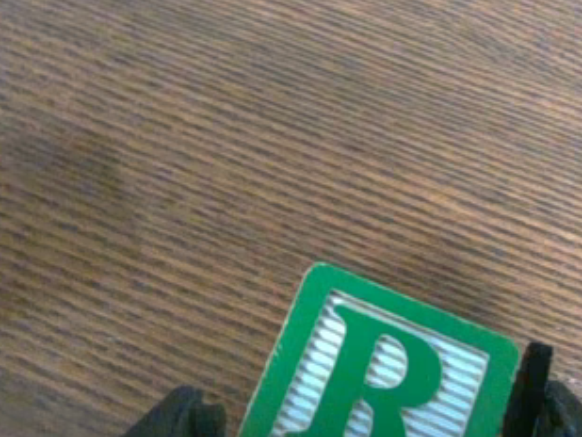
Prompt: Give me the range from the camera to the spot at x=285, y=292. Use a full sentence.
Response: The z-distance from the camera to the spot at x=285, y=292 is 4.4 in.

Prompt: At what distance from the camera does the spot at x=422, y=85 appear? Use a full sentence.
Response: The distance from the camera to the spot at x=422, y=85 is 4.7 in.

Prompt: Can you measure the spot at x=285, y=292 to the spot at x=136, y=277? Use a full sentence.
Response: Measured in 3D, the distance from the spot at x=285, y=292 to the spot at x=136, y=277 is 1.1 in.

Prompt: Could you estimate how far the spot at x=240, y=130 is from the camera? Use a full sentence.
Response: The distance between the lens and the spot at x=240, y=130 is 4.7 in.

